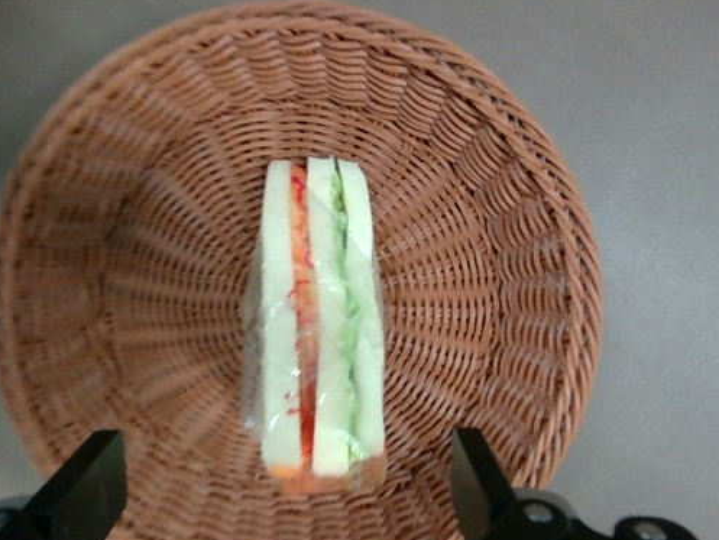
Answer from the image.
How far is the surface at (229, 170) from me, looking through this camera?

about 294 mm

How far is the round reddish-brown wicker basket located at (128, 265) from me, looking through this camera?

about 302 mm

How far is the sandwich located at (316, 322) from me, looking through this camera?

about 225 mm

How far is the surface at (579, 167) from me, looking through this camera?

about 303 mm

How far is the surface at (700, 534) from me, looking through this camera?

about 329 mm

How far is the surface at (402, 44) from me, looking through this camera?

about 244 mm

